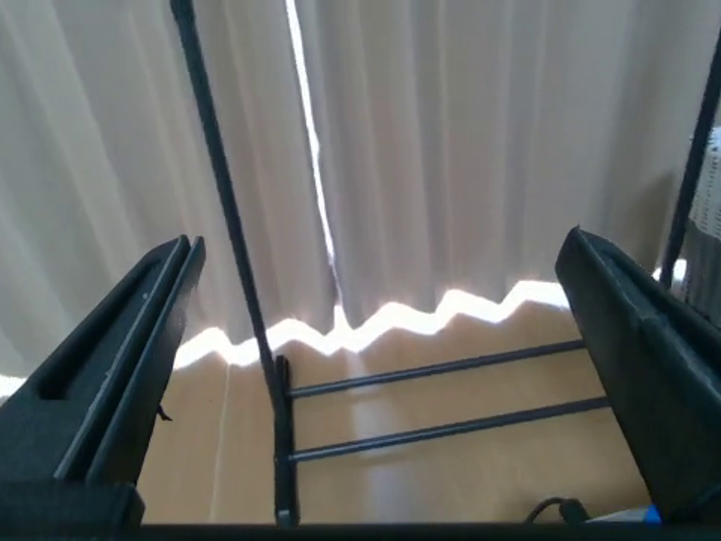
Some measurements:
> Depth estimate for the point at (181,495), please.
85.6 centimetres
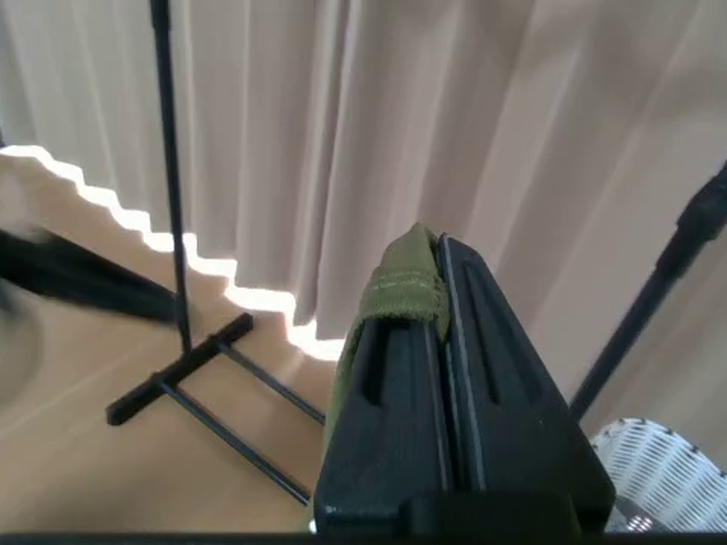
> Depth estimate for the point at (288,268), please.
115.1 centimetres
